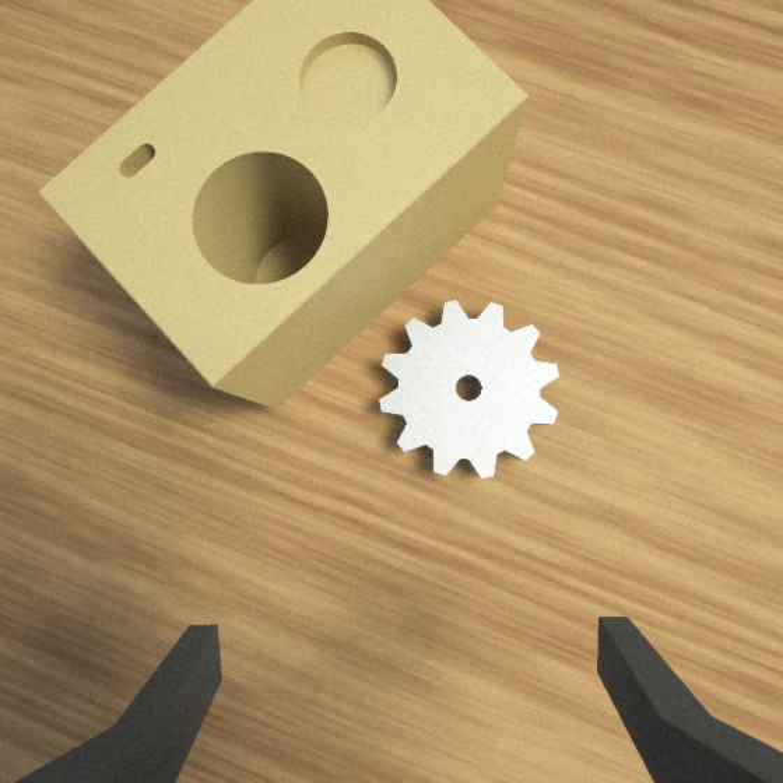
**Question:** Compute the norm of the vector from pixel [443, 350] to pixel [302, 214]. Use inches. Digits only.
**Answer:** 2.2

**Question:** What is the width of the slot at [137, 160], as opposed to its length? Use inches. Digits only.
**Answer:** 0.2

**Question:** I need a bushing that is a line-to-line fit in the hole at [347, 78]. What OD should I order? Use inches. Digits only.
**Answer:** 0.9

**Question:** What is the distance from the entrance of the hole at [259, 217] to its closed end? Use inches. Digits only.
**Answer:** 2.2

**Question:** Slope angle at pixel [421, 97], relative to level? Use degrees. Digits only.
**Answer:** 0

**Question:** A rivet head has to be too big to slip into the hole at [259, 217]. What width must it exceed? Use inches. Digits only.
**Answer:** 1.2

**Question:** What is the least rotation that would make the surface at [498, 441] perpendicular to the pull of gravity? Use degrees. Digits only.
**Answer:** 0

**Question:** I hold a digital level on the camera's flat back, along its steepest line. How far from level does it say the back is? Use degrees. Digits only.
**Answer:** 7

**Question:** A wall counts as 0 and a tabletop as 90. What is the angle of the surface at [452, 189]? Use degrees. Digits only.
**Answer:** 0

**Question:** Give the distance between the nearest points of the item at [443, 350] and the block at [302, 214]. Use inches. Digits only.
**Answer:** 0.4

